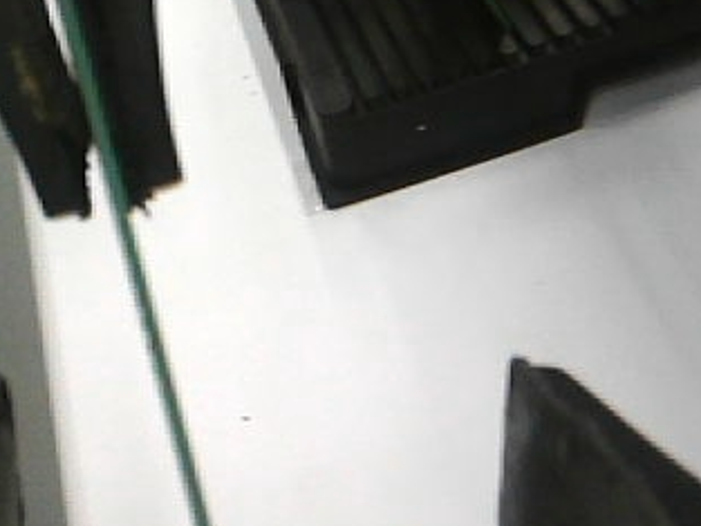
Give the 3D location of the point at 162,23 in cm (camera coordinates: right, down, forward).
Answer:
(-7.8, -10.0, 44.9)

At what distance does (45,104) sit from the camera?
132 millimetres

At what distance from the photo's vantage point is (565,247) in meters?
0.361

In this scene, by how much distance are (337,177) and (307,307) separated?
4.8cm

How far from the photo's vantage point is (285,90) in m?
0.416

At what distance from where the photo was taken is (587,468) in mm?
97

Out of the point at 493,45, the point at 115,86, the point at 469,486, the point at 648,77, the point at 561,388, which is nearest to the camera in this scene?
the point at 561,388

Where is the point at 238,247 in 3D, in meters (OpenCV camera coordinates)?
(-0.038, -0.005, 0.378)

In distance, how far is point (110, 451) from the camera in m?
0.341

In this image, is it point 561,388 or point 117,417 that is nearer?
point 561,388

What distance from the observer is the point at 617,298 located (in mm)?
349

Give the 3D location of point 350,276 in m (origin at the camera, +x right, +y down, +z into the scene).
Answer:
(0.000, 0.004, 0.365)

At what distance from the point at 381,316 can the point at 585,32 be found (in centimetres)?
11.5

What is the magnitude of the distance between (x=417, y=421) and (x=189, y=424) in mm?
70

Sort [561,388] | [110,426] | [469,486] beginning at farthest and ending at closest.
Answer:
[110,426] → [469,486] → [561,388]

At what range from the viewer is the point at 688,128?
1.244 ft

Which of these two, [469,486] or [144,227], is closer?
[469,486]

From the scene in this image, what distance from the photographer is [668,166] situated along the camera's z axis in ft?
1.220

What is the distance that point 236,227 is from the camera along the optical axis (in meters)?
0.383

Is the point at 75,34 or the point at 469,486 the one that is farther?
the point at 469,486

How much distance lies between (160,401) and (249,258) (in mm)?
58

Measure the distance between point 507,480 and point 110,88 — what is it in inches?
2.57

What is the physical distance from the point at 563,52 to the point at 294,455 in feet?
0.509
